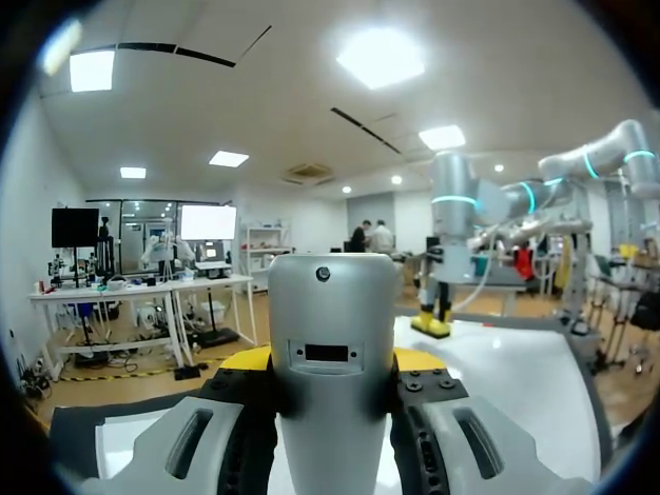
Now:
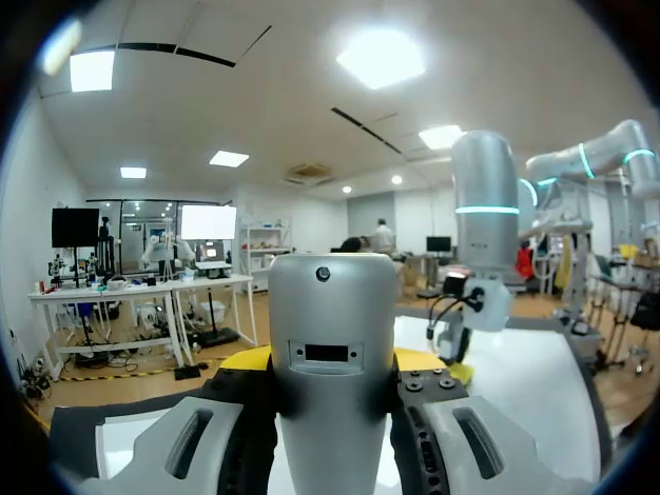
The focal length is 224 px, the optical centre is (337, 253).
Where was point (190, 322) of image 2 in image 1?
[190, 323]
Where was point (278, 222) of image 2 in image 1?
[278, 222]
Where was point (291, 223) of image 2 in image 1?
[291, 223]
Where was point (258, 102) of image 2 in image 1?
[258, 103]
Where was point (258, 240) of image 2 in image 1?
[258, 240]
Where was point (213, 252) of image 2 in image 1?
[213, 252]
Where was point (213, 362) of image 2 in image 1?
[213, 363]
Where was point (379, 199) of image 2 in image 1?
[378, 199]
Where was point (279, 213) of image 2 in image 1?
[279, 213]
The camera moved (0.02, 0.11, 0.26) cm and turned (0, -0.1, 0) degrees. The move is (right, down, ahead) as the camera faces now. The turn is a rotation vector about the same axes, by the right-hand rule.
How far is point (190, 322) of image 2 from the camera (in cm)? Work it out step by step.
Same point in image 1: (190, 323)
Lens distortion: too large to triangulate
Estimated depth ≈ 224.4 cm
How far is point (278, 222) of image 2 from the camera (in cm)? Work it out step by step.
Same point in image 1: (278, 222)
Lens distortion: small
Without the rotation = (278, 222) rotated by (0, 0.1, 0) degrees = (278, 222)
Disparity in x = 278 − 278 = 0 px, too small to triangulate
Estimated depth ≈ 530.3 cm
